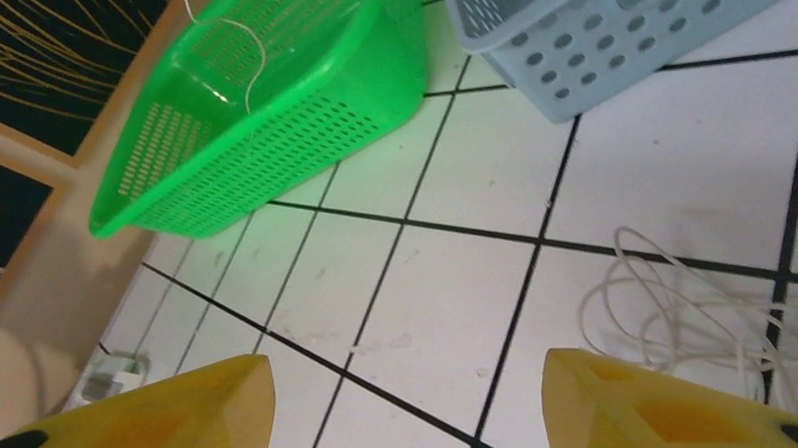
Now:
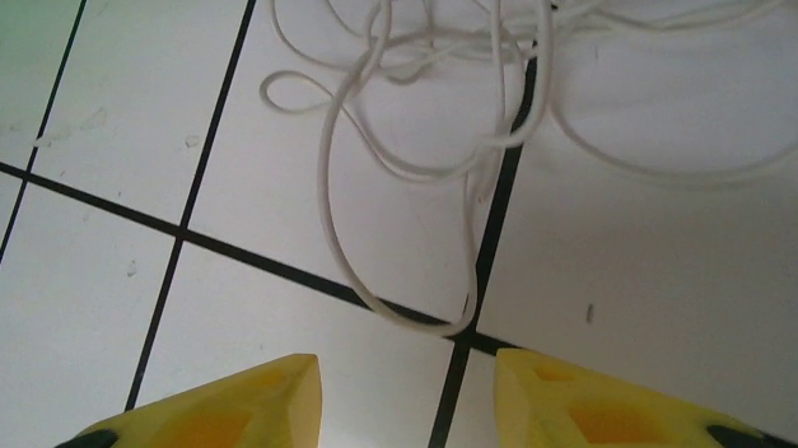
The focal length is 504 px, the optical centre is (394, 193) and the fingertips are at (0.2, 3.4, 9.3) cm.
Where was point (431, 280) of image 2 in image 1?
out of view
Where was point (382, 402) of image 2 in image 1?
out of view
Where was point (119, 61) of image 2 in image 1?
[420, 302]
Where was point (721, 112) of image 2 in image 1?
out of view
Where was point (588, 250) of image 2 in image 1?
out of view
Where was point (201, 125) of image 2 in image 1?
[490, 362]
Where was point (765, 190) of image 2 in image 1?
out of view
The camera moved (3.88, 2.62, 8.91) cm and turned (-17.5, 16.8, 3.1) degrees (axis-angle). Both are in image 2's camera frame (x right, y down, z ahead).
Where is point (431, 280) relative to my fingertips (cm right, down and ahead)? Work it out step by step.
Match in image 1: out of view, so can't triangulate
Depth by eye ≈ 12.2 cm
Right of the camera = (x - centre x) * depth / focal length = (431 - 394) * 12.2 / 504 = 0.9 cm
Down from the camera = (y - centre y) * depth / focal length = (280 - 193) * 12.2 / 504 = 2.1 cm
Offset = (right, down, depth) - fingertips = (0.9, 2.1, 12.2) - (0.2, 3.4, 9.3) = (0.7, -1.3, 2.9) cm
Between the fingers? no
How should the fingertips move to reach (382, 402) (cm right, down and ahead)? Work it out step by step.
Match in image 1: out of view, so can't triangulate
Depth by eye ≈ 12.2 cm
Right of the camera = (x - centre x) * depth / focal length = (382 - 394) * 12.2 / 504 = -0.3 cm
Down from the camera = (y - centre y) * depth / focal length = (402 - 193) * 12.2 / 504 = 5.1 cm
Offset = (right, down, depth) - fingertips = (-0.3, 5.1, 12.2) - (0.2, 3.4, 9.3) = (-0.5, 1.7, 2.9) cm
Between the fingers? no
